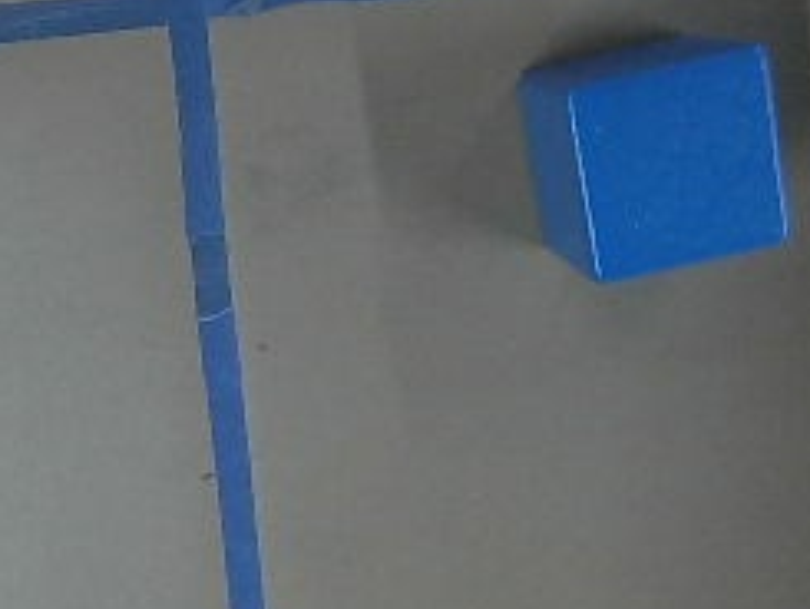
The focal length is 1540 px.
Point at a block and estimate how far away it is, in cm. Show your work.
Position in the image: (656, 170)
Opposite edges: (533, 177), (774, 137)
Size in pixels = sqrt((774 - 533)^2 + (177 - 137)^2) = 244 px
Real size: about 6.1 cm
Depth = focal length * real size / size in pixels = 1540 * 6.1 / 244 = 38.5 cm
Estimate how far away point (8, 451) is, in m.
0.433
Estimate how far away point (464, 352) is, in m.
0.431
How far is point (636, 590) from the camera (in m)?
0.453
